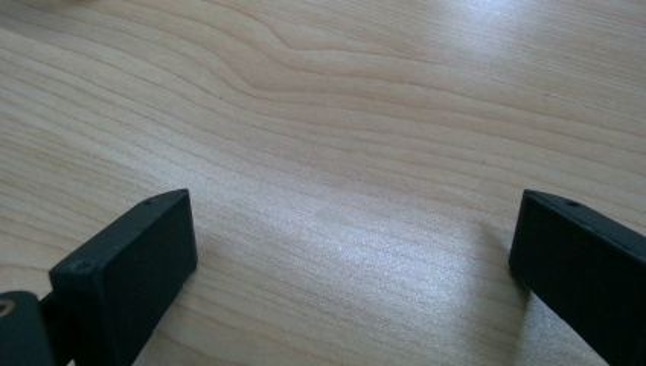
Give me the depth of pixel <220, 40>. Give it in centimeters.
14.0 cm
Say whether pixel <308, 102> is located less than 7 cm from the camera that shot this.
no
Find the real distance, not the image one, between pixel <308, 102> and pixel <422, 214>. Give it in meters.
0.058 m
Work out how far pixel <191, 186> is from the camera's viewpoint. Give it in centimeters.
10.9 cm
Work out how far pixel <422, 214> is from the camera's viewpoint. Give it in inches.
4.1 in
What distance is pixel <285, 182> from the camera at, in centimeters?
10.9 cm
